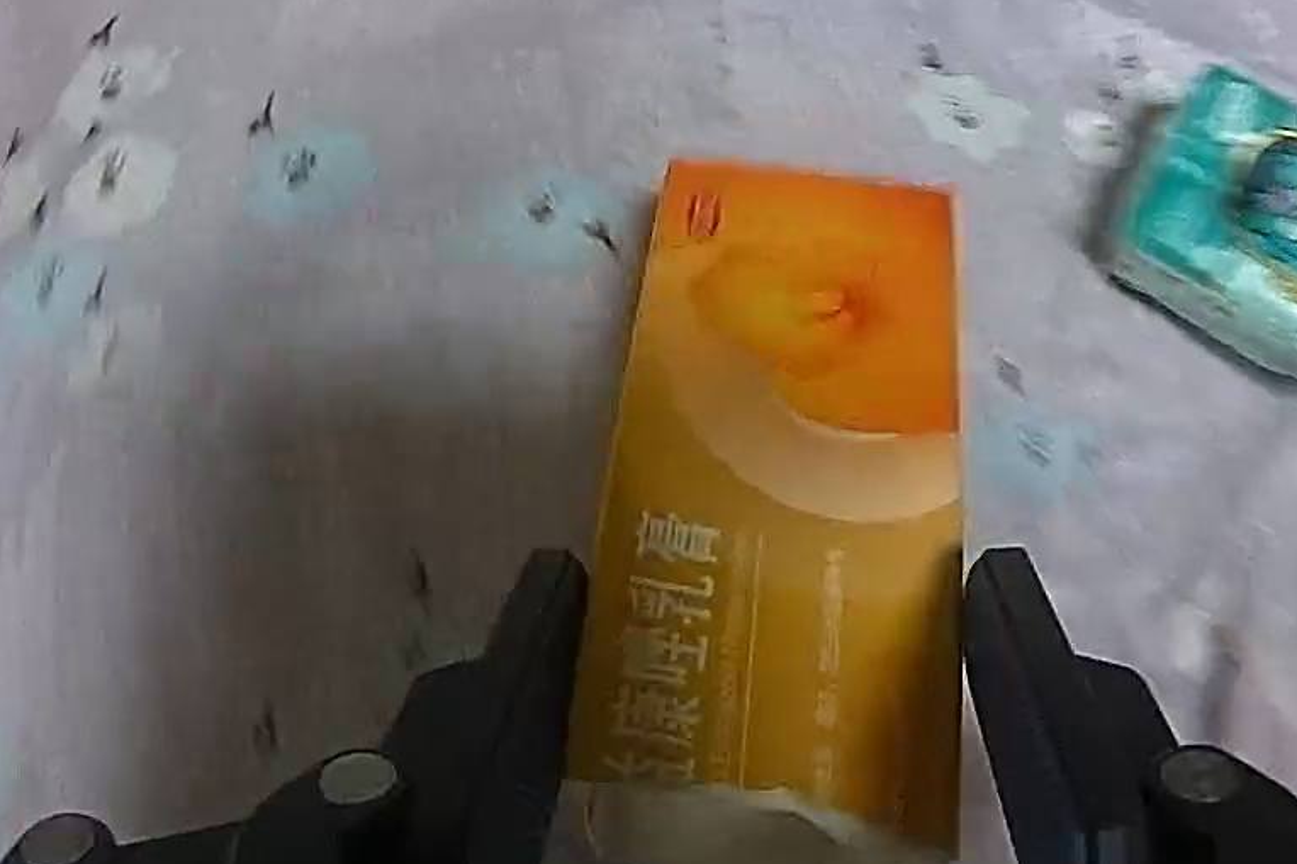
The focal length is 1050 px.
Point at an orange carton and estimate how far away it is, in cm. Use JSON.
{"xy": [763, 713], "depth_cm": 9.7}
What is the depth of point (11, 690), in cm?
11.9
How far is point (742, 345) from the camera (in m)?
0.132
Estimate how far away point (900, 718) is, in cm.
9.8
